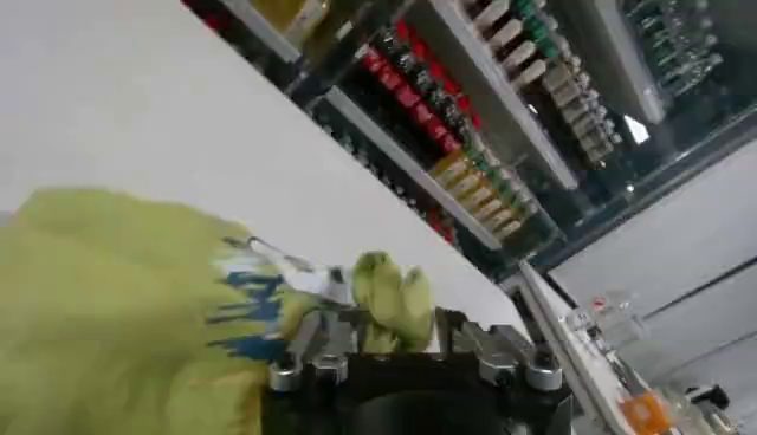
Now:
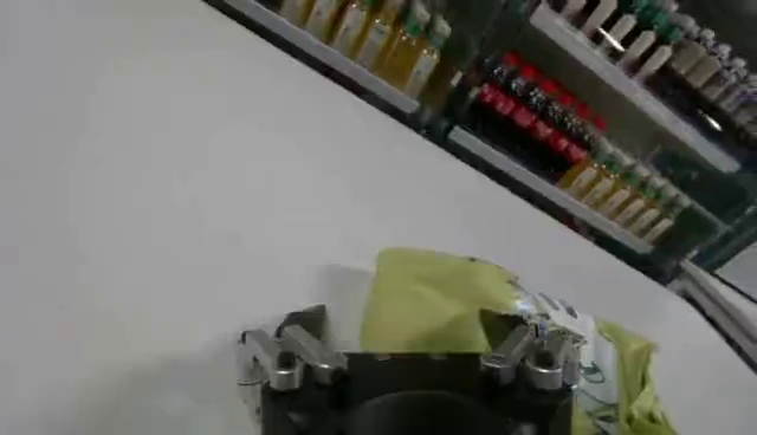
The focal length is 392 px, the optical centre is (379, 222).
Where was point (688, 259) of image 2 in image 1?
[526, 259]
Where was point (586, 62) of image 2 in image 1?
[472, 55]
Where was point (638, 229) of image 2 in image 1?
[492, 227]
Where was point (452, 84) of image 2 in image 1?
[337, 38]
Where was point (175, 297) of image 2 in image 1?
out of view
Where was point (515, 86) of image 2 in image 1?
[403, 61]
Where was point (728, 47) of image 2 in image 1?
[588, 77]
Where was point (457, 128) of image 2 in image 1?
[336, 89]
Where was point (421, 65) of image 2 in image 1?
[308, 9]
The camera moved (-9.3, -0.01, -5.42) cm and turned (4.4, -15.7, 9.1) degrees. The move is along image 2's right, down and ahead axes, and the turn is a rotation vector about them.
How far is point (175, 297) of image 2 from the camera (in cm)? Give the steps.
In image 1: out of view, so can't triangulate
Depth by eye ~ 19.1 cm
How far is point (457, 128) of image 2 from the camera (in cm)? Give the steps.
In image 1: (336, 89)
Lens distortion: small
Without the rotation = (336, 89) rotated by (-4.4, 15.7, -9.1) degrees = (426, 122)
Disparity in x = 426 - 457 = -31 px
Pixels from centre = 426 - 379 = 47 px
Depth = (focal length * move right - pixels from centre * move ahead) / disparity = (392 * (-9.3) - 47 * (-5.42)) / (-31) = (-3645.6 - (-254.74)) / (-31) = -3390.86 / (-31) = 109.4 cm
